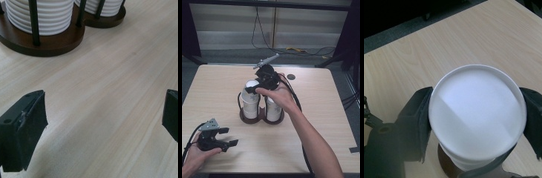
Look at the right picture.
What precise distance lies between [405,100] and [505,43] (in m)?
0.268

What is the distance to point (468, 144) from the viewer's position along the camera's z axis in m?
0.079

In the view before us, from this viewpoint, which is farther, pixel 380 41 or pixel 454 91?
pixel 380 41

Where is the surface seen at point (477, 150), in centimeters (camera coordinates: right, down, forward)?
(1.2, 3.0, 7.8)

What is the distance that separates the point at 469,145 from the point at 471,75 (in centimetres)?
3.8

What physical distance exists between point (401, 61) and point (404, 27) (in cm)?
112.5

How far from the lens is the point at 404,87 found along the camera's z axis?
35.5 centimetres

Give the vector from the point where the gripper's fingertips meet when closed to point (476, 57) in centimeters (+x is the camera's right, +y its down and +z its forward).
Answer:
(4.0, -8.0, 26.1)

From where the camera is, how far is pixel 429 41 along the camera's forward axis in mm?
419

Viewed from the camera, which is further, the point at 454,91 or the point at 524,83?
the point at 524,83

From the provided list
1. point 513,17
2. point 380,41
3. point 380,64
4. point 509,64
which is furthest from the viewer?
point 380,41

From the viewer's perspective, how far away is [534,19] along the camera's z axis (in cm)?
41.5

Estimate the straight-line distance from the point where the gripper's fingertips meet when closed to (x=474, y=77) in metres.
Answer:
0.024

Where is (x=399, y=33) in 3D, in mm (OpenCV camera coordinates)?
(-445, -466, 1359)

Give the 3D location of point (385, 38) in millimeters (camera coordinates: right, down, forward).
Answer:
(-553, -410, 1341)

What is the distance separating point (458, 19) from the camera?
451 mm

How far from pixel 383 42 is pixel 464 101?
1.413 metres

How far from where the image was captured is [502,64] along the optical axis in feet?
1.164

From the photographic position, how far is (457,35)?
0.418 metres

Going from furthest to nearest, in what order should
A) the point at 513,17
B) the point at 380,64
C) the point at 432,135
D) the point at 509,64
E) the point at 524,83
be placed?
the point at 513,17 → the point at 380,64 → the point at 509,64 → the point at 524,83 → the point at 432,135

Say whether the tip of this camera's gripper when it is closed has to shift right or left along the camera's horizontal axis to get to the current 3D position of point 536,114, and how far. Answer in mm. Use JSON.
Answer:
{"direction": "right", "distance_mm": 26}

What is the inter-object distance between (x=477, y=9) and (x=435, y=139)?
1.243ft

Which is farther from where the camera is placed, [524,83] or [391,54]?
[391,54]

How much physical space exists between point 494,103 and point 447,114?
26mm

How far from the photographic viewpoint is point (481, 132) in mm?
81

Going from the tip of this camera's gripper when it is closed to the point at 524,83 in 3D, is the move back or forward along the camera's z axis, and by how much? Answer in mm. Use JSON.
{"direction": "forward", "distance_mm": 212}

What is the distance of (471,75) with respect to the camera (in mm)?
92
